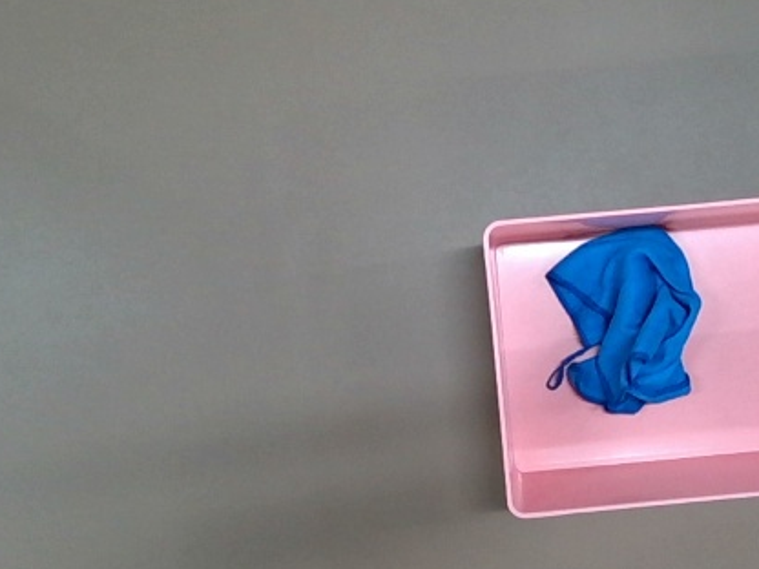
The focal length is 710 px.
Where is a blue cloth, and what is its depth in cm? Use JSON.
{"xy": [626, 294], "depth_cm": 61.5}
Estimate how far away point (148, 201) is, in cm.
65.4
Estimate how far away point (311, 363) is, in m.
0.666
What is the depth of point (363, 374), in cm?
66.6
